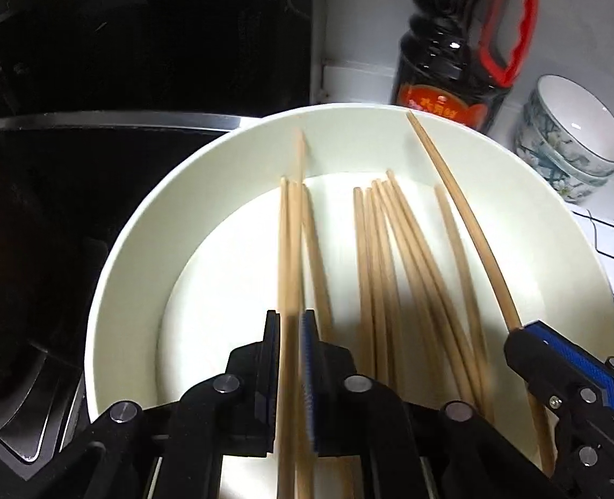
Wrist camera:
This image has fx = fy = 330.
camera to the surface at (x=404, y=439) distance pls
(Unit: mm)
~60 millimetres
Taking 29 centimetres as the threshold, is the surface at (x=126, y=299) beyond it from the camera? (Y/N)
N
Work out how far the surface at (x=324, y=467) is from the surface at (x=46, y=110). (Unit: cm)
~51.3 centimetres
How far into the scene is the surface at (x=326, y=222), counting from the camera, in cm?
~22.3 centimetres
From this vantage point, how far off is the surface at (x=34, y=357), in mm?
~138 millimetres
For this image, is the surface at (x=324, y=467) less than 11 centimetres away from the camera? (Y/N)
N
